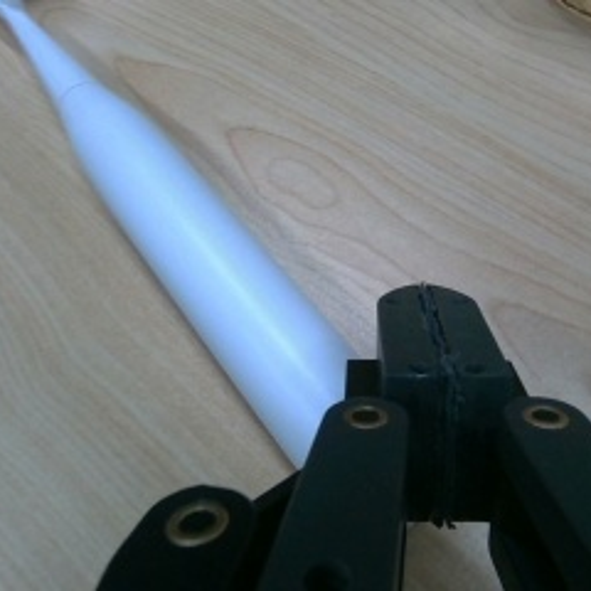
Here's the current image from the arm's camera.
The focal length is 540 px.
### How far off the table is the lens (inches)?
approximately 5.0 inches

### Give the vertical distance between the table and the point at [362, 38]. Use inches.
approximately 0.0 inches

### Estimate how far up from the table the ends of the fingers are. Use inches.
approximately 0.9 inches

